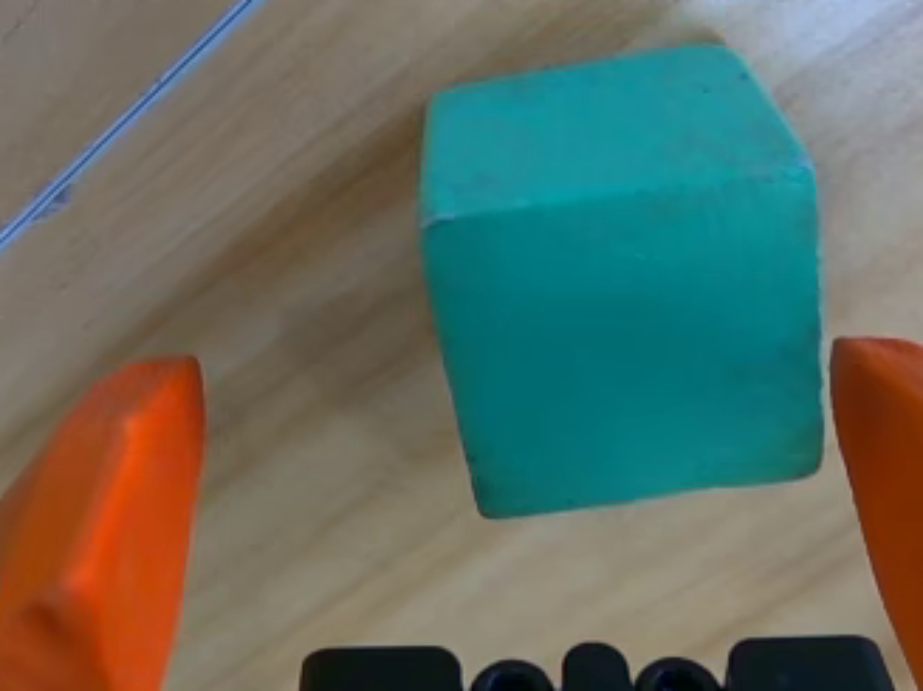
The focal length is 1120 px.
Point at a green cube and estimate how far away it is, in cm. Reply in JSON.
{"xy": [619, 207], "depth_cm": 10.9}
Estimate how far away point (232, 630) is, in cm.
19.9
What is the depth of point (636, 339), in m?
0.116
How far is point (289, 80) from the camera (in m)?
0.146
